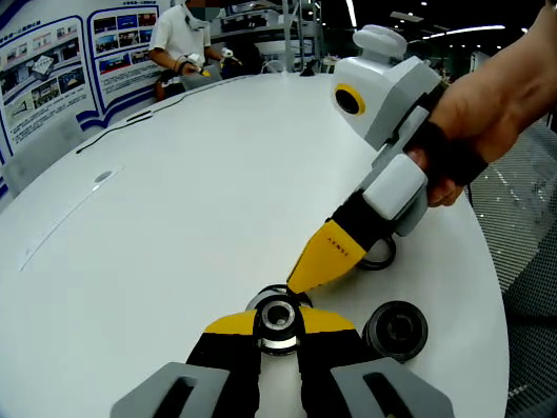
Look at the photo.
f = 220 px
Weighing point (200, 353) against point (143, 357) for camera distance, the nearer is point (200, 353).
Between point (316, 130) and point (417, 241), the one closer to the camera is point (417, 241).
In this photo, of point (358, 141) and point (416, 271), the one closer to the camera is point (416, 271).
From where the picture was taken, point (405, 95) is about 10.4 cm away.
